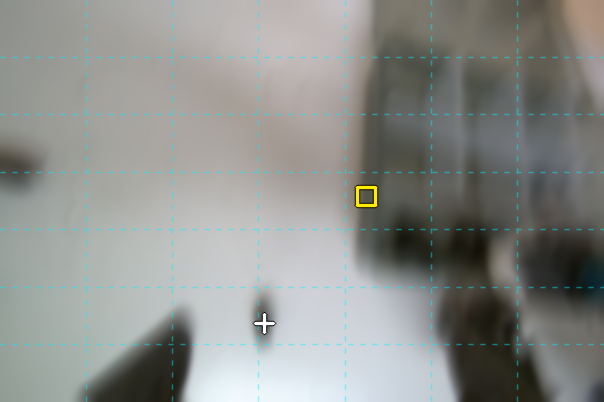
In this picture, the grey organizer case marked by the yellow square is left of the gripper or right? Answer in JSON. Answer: {"result": "right"}
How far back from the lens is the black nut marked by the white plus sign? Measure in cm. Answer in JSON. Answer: {"result_cm": 20.1}
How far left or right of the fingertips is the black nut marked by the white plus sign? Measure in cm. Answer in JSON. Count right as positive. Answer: {"right_cm": -4.3}
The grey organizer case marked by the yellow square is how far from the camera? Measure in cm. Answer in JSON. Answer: {"result_cm": 24.0}
